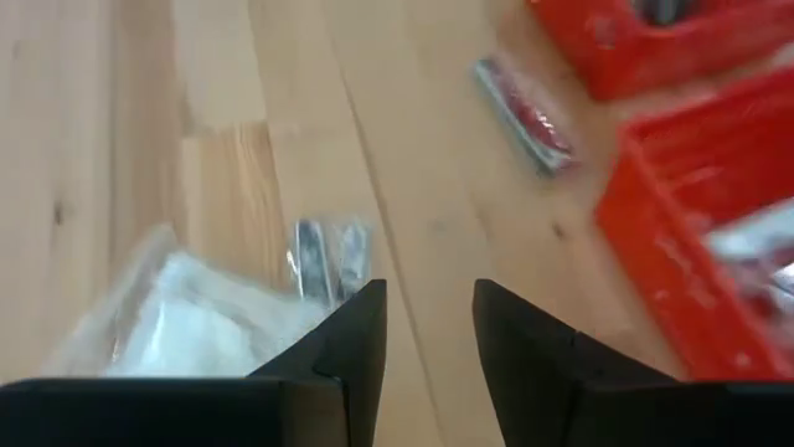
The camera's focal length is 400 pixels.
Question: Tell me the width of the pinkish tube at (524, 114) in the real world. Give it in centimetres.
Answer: 1.7 cm

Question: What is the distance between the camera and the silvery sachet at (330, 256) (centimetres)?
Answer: 17.9 cm

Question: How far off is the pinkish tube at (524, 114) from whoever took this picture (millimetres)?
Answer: 203 mm

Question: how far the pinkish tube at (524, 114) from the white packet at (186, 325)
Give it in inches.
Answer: 7.2 in

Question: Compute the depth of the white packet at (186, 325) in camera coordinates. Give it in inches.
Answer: 6.3 in

